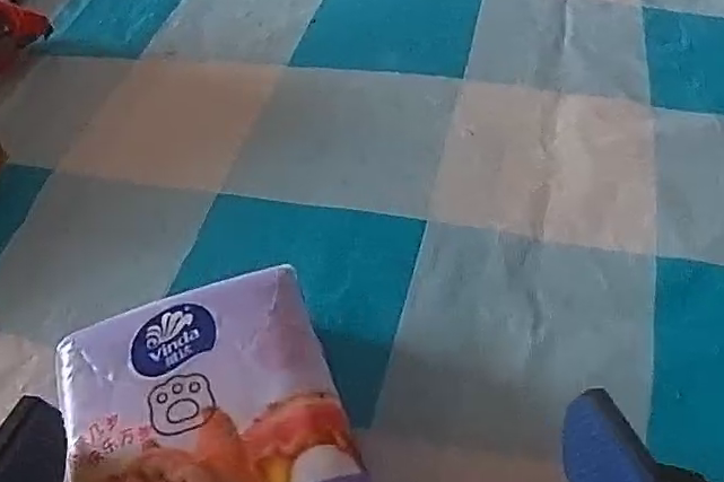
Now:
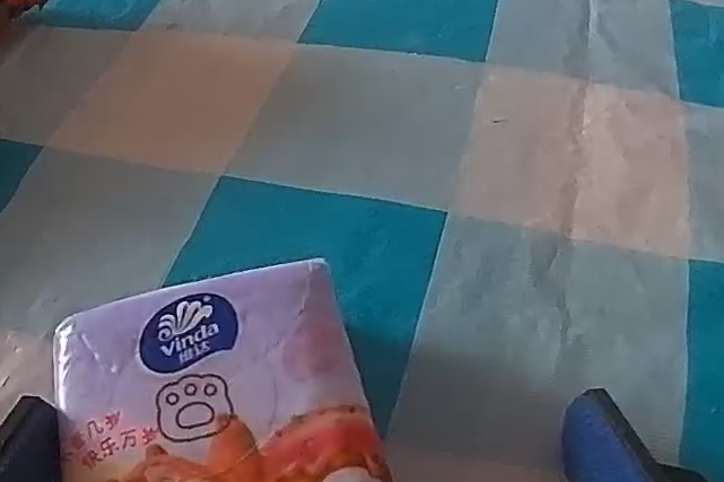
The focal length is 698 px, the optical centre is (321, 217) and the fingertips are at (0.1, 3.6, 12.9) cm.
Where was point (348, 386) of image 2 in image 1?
[316, 375]
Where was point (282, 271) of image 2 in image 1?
[254, 278]
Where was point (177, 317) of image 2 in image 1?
[162, 327]
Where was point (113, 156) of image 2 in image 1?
[118, 177]
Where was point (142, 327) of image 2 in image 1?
[132, 338]
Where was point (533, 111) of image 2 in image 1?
[506, 121]
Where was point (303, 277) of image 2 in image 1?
[272, 281]
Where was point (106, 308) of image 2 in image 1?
[102, 324]
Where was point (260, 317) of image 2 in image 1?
[234, 320]
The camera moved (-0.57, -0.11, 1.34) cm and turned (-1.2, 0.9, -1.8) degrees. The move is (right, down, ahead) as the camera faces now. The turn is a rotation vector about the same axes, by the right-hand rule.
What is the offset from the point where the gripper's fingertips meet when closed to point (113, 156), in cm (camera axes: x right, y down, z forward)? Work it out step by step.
Same point in image 1: (118, 177)
Lens distortion: small
With the camera's turn undone = (118, 177) rotated by (1.2, -0.9, 1.8) degrees = (107, 156)
Parallax in x = 107 - 113 = -6 px, too small to triangulate
Depth ≈ 18.2 cm
Right of the camera ≈ -5.6 cm
Down from the camera ≈ -1.6 cm
Offset = (right, down, depth) - fingertips = (-5.6, -1.6, 18.2) - (0.1, 3.6, 12.9) = (-5.7, -5.2, 5.3) cm
Between the fingers? no
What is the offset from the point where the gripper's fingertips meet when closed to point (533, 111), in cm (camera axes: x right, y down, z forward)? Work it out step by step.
Same point in image 1: (506, 121)
Lens distortion: small
With the camera's turn undone = (506, 121) rotated by (1.2, -0.9, 1.8) degrees = (498, 112)
Parallax in x = 498 - 533 = -35 px
Pixels from centre = 498 - 321 = 177 px
Depth = (focal length * move right - pixels from centre * move ahead) / parallax = (698 * (-0.57) - 177 * 1.34) / (-35) = (-397.86 - 237.18) / (-35) = -635.04 / (-35) = 18.1 cm
Right of the camera ≈ 5.7 cm
Down from the camera ≈ -2.9 cm
Offset = (right, down, depth) - fingertips = (5.7, -2.9, 18.1) - (0.1, 3.6, 12.9) = (5.6, -6.5, 5.2) cm
Between the fingers? no
